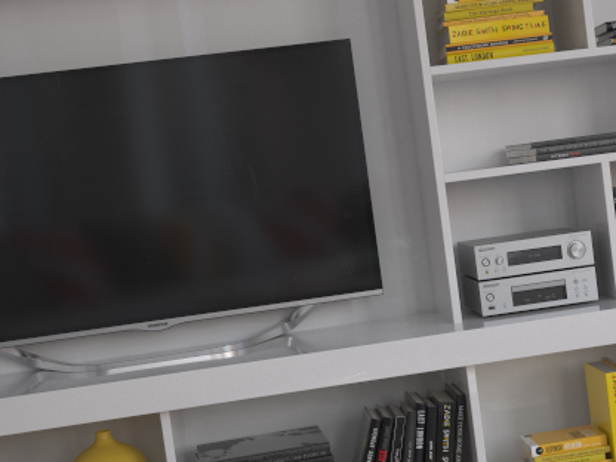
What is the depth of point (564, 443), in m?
3.204
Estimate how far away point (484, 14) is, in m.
3.207
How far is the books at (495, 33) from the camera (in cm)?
322.9
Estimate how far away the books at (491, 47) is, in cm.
322.7
